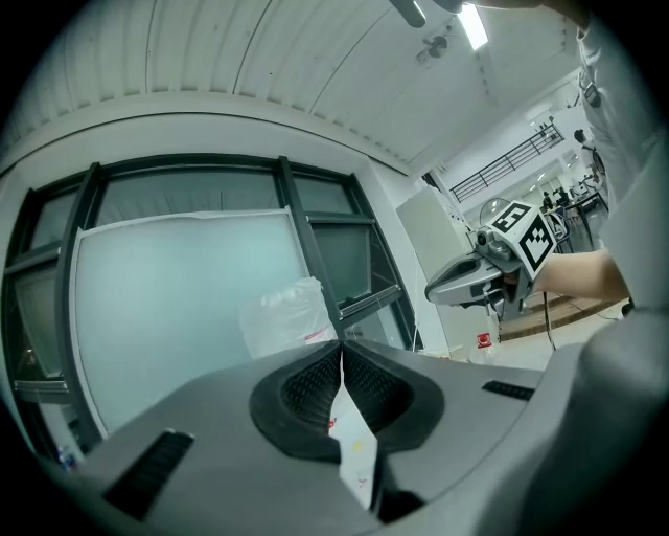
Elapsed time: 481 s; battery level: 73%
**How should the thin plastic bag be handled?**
Gently, to avoid tearing it

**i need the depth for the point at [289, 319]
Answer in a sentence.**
Relative to the camera, the point at [289, 319] sits at a depth of 0.38 metres.

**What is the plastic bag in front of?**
A large whitish panel

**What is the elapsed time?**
481 s

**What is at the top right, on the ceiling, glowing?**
A ceiling light

